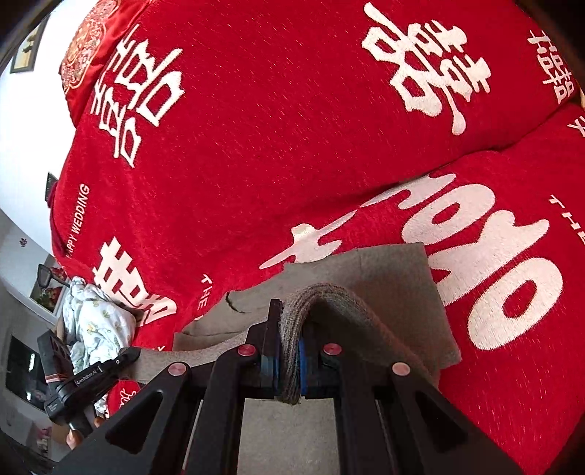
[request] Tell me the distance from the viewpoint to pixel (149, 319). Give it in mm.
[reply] 593
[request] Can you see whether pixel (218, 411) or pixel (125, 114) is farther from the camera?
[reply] pixel (125, 114)
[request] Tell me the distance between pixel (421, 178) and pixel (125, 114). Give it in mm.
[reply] 497
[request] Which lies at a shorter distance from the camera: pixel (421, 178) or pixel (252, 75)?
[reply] pixel (252, 75)
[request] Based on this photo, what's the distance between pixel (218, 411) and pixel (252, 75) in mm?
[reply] 316
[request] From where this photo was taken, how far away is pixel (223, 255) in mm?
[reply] 400
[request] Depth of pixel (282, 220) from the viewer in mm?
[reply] 333
